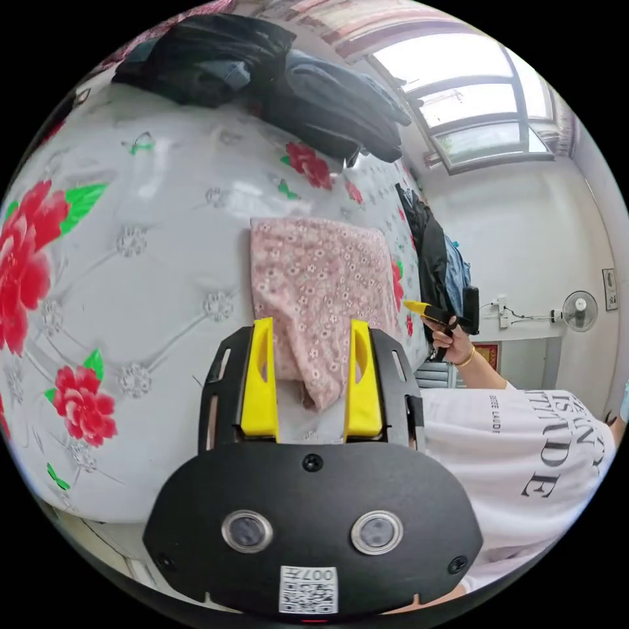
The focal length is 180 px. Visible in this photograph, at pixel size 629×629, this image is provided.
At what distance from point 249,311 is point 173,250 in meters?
0.113

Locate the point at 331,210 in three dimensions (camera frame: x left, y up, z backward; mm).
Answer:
(-30, 235, -357)

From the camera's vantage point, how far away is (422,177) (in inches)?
56.12

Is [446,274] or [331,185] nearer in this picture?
[331,185]

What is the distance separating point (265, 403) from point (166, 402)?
5.90 inches

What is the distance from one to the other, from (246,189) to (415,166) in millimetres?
2052

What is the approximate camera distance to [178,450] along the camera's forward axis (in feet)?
0.425

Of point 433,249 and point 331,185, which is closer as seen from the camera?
point 331,185

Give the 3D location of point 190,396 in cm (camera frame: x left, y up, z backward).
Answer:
(12.9, -7.8, -15.4)

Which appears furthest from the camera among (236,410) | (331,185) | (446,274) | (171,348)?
(446,274)

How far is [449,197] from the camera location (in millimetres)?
1299

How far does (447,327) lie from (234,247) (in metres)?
0.438

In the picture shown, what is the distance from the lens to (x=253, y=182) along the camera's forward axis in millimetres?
229

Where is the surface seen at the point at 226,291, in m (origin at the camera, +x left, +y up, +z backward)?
(0.103, 0.033, -0.194)

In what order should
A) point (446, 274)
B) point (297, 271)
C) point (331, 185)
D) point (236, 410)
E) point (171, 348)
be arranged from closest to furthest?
point (236, 410) < point (171, 348) < point (297, 271) < point (331, 185) < point (446, 274)

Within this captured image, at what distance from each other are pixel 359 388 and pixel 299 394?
0.188 meters

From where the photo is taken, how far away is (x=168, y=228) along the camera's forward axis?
0.148 m

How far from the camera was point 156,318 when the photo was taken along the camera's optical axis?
0.454ft

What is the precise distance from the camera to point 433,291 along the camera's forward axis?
0.737 m

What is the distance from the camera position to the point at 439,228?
0.756m

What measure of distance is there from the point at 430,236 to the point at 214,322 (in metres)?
0.961

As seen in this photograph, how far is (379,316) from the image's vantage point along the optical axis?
0.327 metres

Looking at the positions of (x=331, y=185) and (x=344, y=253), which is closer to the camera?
(x=344, y=253)
